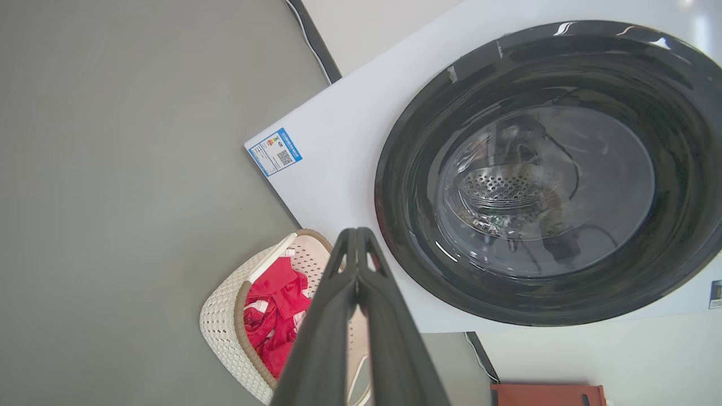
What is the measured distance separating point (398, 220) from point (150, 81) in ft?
1.467

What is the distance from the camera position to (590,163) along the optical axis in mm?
378

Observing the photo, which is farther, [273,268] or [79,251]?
[273,268]

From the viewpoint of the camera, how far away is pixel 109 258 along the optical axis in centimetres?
32.6

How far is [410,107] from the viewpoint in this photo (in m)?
0.387

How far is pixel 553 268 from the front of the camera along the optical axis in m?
0.474

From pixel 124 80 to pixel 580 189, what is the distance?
67.9 cm

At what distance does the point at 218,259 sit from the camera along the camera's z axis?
443 mm

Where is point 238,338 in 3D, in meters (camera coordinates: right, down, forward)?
(-0.143, 0.142, 0.322)

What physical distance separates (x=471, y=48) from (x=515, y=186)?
22.1 cm

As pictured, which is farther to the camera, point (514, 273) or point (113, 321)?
point (514, 273)

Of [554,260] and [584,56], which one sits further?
[554,260]

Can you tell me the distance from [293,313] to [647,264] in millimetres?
552

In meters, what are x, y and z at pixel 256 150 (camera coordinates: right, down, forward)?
(-0.191, -0.121, 0.505)

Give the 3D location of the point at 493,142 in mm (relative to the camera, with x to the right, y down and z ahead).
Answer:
(197, -110, 412)

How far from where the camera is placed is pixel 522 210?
461 millimetres

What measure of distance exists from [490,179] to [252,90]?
51.6 cm

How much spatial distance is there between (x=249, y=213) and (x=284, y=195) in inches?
2.93

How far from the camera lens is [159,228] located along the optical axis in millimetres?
380

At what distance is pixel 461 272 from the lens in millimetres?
529

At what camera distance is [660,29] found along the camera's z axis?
0.906ft
